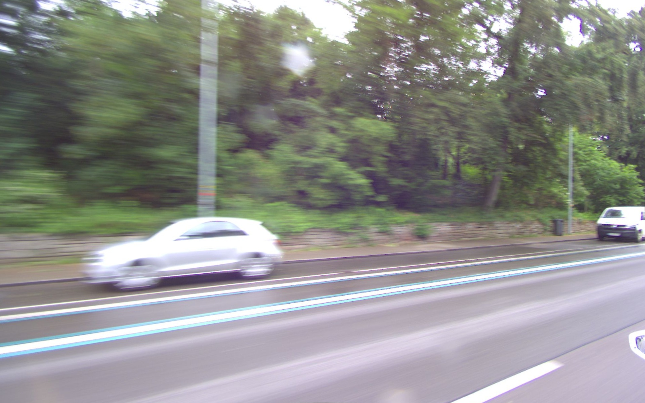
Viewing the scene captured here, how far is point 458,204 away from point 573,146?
1331cm

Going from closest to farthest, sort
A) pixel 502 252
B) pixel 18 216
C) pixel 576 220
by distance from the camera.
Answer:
pixel 18 216 → pixel 502 252 → pixel 576 220

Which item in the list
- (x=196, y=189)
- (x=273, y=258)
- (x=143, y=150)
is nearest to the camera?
(x=273, y=258)

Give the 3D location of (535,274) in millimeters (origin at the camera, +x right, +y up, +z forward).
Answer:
(5091, -1644, 7986)

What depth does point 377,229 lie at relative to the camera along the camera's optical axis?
14618 millimetres

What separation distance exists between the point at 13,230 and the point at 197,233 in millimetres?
5426

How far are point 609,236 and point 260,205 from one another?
20945 millimetres

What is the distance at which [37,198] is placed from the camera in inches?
354

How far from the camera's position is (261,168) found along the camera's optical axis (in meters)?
12.9

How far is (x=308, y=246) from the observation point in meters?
12.7

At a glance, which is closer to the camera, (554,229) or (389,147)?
(389,147)

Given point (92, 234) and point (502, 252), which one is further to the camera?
point (502, 252)

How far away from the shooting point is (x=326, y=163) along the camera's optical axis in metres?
13.8

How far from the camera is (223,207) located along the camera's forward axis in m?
13.2

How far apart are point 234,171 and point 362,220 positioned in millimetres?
6804

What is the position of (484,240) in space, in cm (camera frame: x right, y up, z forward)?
(788, -173, 1636)

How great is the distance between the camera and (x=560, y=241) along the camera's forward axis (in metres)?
17.3

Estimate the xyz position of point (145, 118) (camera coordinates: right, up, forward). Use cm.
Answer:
(-636, 294, 1176)

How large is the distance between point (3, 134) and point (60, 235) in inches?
123

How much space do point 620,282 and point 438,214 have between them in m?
10.3

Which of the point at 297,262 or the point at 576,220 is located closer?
the point at 297,262

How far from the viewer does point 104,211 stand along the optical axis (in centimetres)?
1044

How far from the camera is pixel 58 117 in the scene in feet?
37.1
